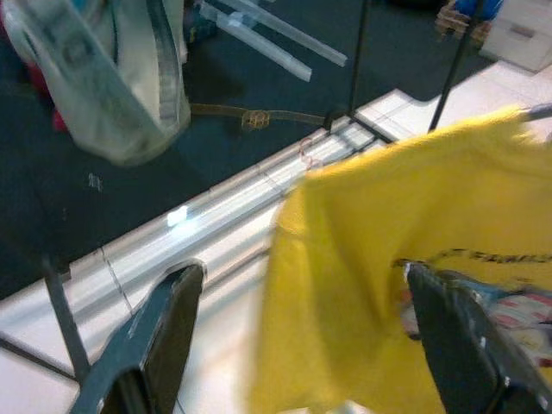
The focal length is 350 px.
Q: Depth estimate for the point at x=158, y=235, please. Measure in inches.
A: It's about 40.8 inches away.
Q: Depth estimate for the point at x=285, y=342, please. Measure in inches.
A: It's about 10.5 inches away.
Q: Depth estimate for the point at x=287, y=229, please. Measure in inches.
A: It's about 9.4 inches away.
Q: Depth estimate for the point at x=159, y=260, please. Measure in inches.
A: It's about 38.6 inches away.
Q: Depth estimate for the point at x=189, y=246, please. Measure in inches.
A: It's about 39.7 inches away.
